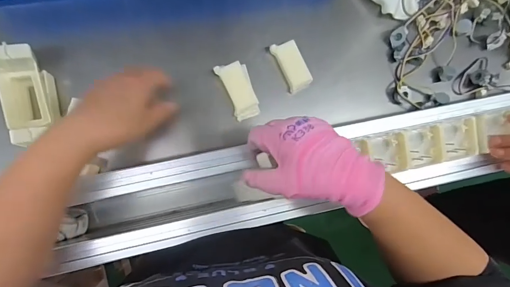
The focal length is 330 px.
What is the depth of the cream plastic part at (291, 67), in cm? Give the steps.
Edges: (274, 44), (298, 92)
True span ~ 8.7 cm
Apparent span = sqrt((298 - 274)**2 + (92 - 44)**2) = 54 px
Distance = focal length * true span / apparent span = 330 * 8.7 / 54 = 53.2 cm
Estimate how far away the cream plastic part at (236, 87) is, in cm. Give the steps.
Edges: (227, 64), (253, 117)
True span ~ 9.2 cm
Apparent span = sqrt((253 - 227)**2 + (117 - 64)**2) = 59 px
Distance = focal length * true span / apparent span = 330 * 9.2 / 59 = 51.5 cm
